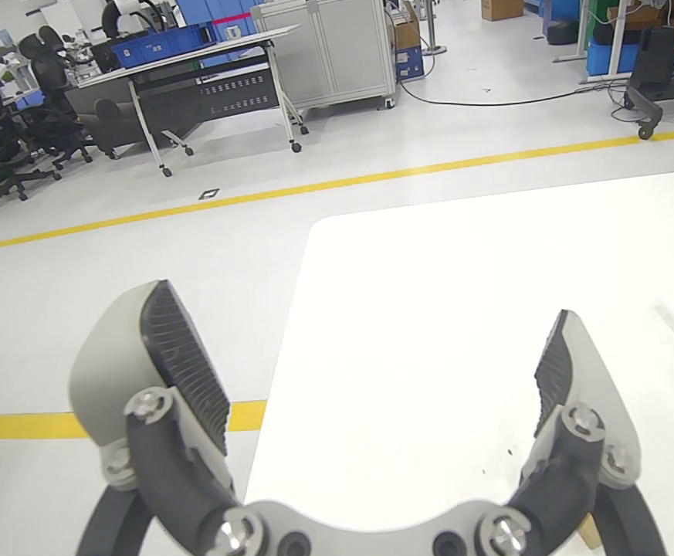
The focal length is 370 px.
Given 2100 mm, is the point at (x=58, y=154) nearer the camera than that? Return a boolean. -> False
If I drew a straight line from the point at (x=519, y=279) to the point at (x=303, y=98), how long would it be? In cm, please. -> 311.7
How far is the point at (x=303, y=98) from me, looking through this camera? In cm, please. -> 308.4
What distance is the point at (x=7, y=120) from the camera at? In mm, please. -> 3385
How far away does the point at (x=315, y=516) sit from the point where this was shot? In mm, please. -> 258
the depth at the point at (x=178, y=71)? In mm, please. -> 2671
